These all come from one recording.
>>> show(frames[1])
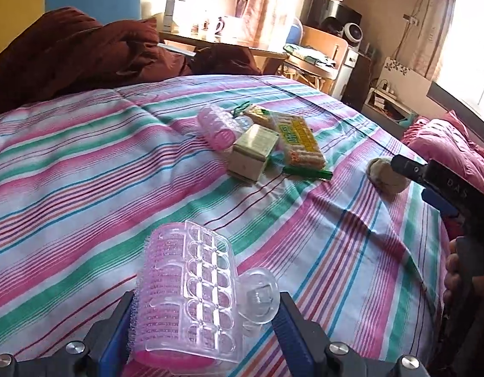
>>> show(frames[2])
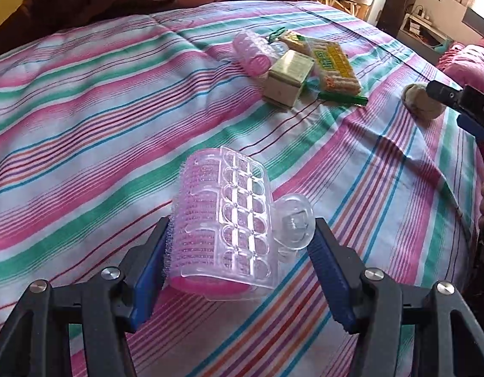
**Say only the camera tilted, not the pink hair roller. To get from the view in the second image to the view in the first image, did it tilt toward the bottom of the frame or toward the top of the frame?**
toward the top of the frame

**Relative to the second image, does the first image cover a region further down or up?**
up

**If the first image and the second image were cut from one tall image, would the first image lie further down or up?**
up

